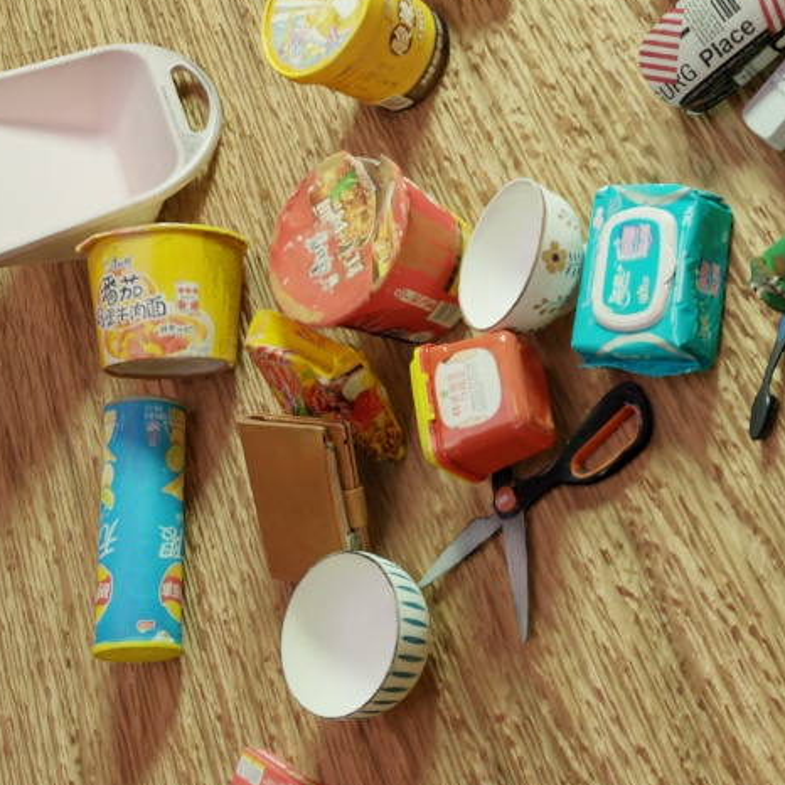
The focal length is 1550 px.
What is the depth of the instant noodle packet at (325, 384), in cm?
117.6
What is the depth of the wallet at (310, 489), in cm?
115.9
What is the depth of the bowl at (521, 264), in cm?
109.3
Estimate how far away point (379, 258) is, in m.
1.11
